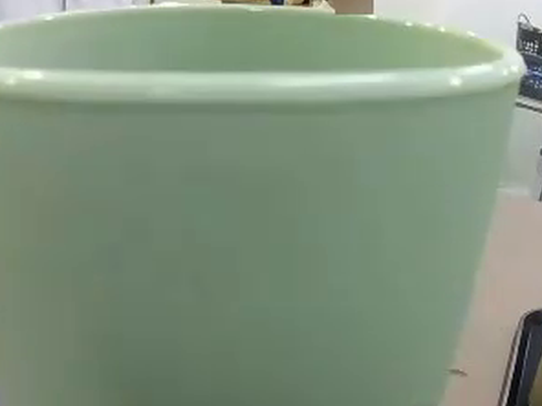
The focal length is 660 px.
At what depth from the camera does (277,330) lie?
64mm

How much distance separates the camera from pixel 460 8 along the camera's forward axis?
3374mm

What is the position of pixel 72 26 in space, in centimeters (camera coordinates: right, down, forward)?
(-3.1, -2.9, 10.1)

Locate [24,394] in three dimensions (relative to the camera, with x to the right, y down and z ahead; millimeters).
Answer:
(-29, 22, 72)

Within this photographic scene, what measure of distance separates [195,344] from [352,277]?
0.017m

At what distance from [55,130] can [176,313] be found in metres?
0.021

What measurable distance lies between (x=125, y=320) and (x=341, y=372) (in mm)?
24

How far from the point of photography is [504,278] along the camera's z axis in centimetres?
77.6

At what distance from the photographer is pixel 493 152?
7.0 centimetres

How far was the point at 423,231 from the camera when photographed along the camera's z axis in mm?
66

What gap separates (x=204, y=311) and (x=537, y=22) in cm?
356.5

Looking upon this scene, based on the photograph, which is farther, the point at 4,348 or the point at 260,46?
the point at 260,46

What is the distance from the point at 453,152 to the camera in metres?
0.063

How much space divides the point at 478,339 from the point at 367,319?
0.620 m

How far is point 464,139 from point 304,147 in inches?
0.72

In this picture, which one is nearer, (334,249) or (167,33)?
(334,249)

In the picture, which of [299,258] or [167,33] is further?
[167,33]

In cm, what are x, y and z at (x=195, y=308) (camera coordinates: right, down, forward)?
(-0.7, 1.0, 6.2)

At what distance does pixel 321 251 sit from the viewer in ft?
0.200

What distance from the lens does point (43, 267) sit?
0.203 feet

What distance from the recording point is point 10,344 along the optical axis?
70mm
